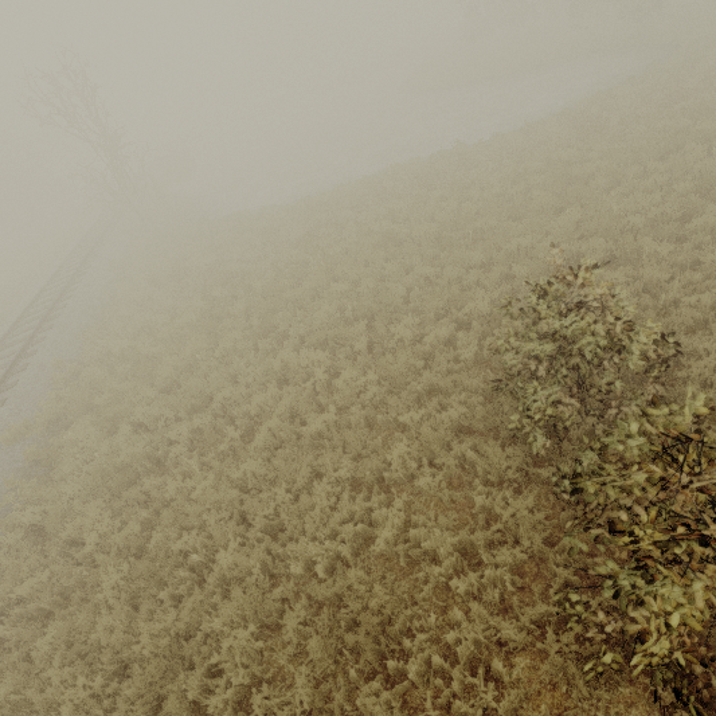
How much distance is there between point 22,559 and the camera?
7477 mm

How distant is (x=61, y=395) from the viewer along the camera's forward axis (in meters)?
11.9

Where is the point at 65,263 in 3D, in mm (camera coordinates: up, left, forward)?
(5015, 15845, 24559)

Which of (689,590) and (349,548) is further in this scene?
(349,548)

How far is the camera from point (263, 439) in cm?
785

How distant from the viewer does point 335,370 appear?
377 inches

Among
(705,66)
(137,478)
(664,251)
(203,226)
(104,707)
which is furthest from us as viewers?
(203,226)

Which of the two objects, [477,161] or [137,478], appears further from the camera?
[477,161]

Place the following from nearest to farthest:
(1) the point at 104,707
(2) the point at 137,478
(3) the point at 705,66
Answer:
(1) the point at 104,707
(2) the point at 137,478
(3) the point at 705,66

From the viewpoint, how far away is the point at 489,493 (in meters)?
5.91

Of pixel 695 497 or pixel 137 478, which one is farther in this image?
pixel 137 478

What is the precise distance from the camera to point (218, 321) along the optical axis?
13.9 metres

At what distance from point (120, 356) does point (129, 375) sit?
3.29 ft

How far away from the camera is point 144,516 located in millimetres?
7669

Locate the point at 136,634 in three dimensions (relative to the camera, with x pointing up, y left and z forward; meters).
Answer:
(-3.85, 3.05, 5.90)

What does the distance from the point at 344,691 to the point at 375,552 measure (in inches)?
61.4

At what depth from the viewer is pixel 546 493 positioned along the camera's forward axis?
5709 millimetres

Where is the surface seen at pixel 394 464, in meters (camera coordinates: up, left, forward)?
(-1.62, -0.56, 6.40)

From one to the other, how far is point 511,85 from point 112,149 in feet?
78.5

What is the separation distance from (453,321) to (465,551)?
201 inches
